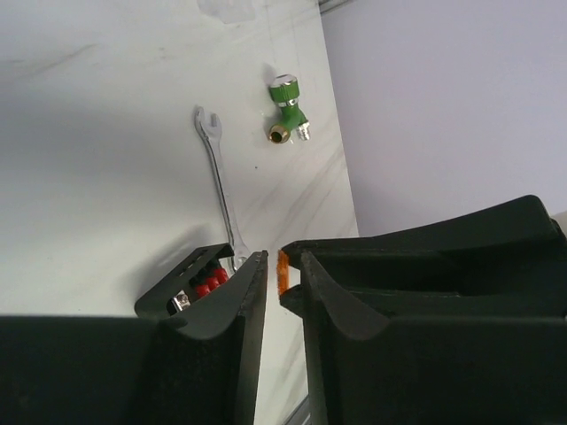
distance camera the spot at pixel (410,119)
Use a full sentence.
The spot at pixel (410,119) lies at roughly 71.9 centimetres from the camera.
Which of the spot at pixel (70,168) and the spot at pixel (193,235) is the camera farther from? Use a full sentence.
As for the spot at pixel (70,168) and the spot at pixel (193,235), the farther away is the spot at pixel (193,235).
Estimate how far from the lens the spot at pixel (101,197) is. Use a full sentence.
In camera coordinates, the spot at pixel (101,197) has a depth of 23.8 centimetres.
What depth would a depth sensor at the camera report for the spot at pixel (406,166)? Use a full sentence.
The estimated depth of the spot at pixel (406,166) from the camera is 72.5 centimetres.
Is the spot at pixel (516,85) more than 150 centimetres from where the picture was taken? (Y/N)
N
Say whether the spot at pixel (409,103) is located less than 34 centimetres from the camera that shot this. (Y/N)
N
